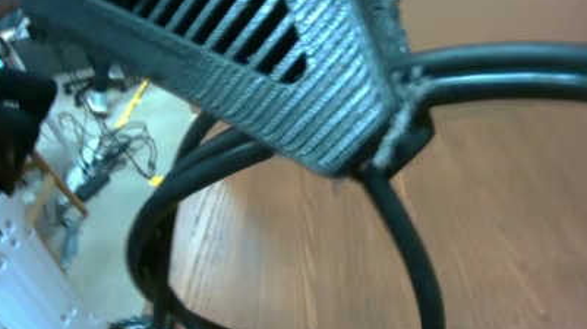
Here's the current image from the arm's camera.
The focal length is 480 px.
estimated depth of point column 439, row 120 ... 95.6 centimeters.
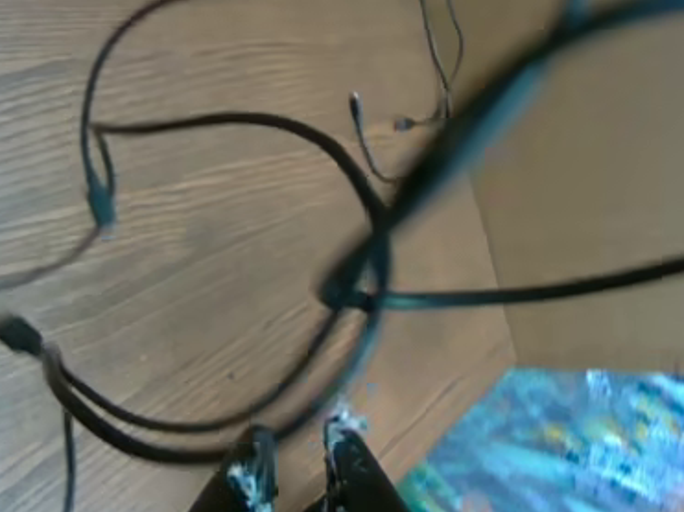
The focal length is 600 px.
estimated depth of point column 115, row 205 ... 50.8 centimeters.
